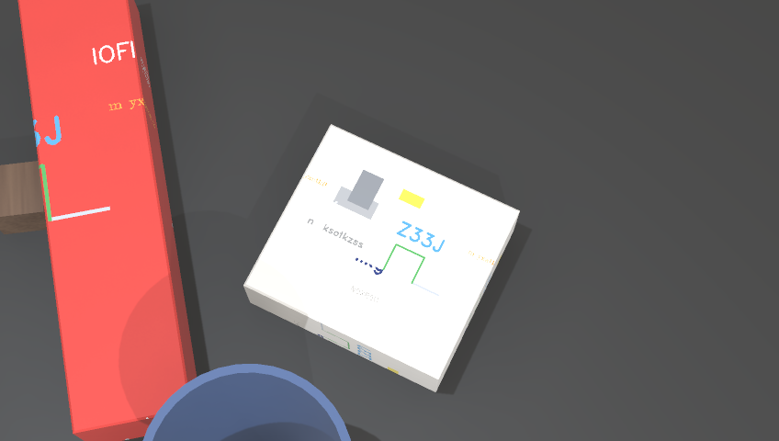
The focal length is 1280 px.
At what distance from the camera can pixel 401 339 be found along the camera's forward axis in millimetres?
494

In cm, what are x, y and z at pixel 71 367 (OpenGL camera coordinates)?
(-12.0, -5.5, -48.2)

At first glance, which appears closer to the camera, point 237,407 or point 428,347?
point 237,407

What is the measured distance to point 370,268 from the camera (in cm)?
50.2

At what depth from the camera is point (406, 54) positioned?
1.846 ft

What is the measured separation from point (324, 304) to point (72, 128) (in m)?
0.12

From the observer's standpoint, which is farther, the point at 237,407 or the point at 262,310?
the point at 262,310

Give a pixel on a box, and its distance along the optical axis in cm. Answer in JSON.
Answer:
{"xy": [381, 256], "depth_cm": 50.4}

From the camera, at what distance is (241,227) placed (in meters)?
0.54

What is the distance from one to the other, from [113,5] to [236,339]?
147 mm

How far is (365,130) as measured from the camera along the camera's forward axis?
1.810 feet

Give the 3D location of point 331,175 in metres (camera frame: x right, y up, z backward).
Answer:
(-0.023, 0.018, -0.514)

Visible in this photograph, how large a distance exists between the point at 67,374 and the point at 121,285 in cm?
3.9

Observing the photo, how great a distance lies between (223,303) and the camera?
1.731 ft

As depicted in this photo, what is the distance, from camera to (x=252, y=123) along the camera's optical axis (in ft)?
1.81

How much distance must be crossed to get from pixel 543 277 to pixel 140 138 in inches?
6.87

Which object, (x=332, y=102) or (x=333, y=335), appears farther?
(x=332, y=102)

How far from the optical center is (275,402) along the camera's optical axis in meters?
0.45
